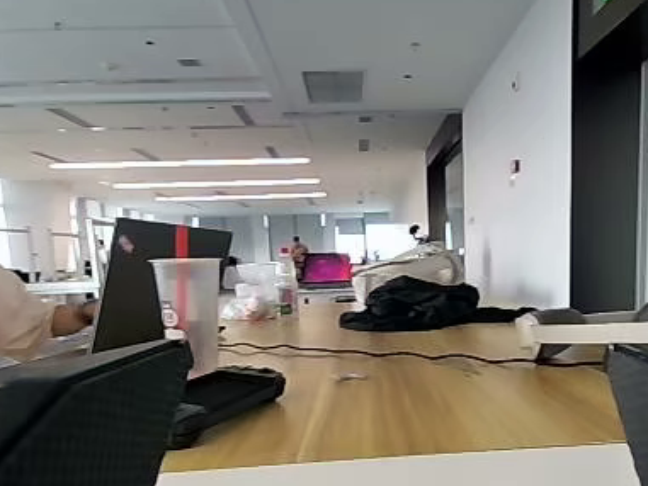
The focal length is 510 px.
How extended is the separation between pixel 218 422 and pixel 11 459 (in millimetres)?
483

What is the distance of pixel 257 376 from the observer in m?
0.604

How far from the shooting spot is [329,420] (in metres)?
0.519

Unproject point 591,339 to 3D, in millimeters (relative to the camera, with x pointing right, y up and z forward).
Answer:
(335, -117, 597)

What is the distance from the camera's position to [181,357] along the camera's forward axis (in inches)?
3.77

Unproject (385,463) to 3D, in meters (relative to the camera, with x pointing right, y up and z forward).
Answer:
(0.046, -0.172, 0.382)

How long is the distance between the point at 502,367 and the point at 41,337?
0.873 metres

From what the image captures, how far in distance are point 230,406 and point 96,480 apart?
1.579ft

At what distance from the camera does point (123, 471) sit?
2.99 inches

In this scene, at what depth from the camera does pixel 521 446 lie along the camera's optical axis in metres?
0.393

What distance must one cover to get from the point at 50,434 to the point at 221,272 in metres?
0.733

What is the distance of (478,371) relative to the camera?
0.686 m

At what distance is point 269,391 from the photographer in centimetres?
58.9

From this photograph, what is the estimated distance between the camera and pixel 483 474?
0.341 metres

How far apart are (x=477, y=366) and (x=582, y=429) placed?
11.47 inches

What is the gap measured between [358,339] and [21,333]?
0.626 meters

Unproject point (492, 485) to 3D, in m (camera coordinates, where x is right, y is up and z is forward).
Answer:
(0.115, -0.167, 0.324)

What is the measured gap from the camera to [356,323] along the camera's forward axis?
1.253m
